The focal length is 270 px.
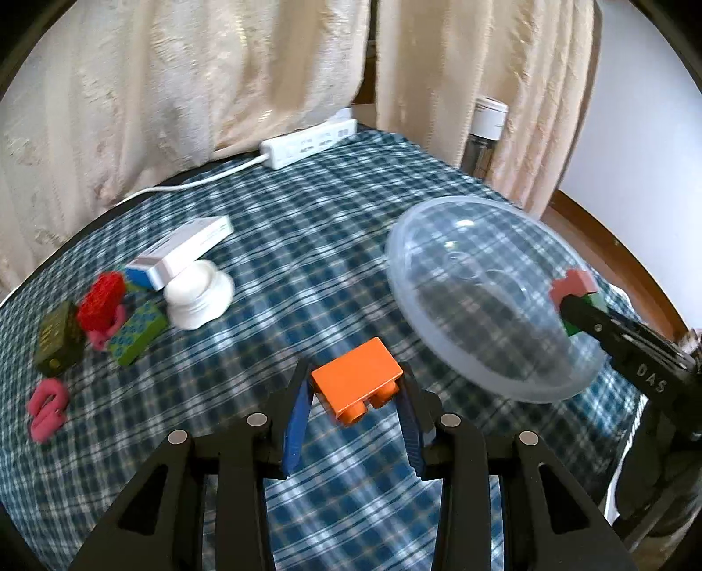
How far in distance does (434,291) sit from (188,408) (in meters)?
0.213

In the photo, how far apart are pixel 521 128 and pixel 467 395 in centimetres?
104.5

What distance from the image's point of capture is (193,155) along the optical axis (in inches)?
12.86

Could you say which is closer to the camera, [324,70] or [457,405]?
[457,405]

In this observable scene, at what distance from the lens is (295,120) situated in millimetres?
323

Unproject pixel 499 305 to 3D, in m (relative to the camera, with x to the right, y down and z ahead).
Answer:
(0.130, 0.007, 0.215)

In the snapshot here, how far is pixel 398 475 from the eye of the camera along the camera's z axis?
134 mm

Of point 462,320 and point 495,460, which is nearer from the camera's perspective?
point 495,460

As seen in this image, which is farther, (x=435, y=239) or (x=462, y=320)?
(x=435, y=239)

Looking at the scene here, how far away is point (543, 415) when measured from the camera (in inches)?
5.89

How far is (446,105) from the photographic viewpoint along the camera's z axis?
42.6 cm

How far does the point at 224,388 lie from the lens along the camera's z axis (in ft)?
0.539

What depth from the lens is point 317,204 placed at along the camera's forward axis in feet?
0.972

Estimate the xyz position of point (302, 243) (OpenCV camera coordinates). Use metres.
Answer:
(-0.047, -0.052, 0.254)

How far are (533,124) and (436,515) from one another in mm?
1208

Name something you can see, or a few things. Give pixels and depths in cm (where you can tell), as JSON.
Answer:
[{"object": "orange brick", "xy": [358, 382], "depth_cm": 9.8}, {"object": "white box", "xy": [180, 253], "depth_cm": 19.3}, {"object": "clear plastic bowl", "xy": [492, 299]}, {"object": "dark block", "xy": [57, 338]}, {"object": "green block", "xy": [138, 334], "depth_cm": 16.9}, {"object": "power strip", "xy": [307, 143], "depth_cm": 37.1}]

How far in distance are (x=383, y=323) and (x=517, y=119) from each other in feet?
2.741

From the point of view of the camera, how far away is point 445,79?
0.381 meters
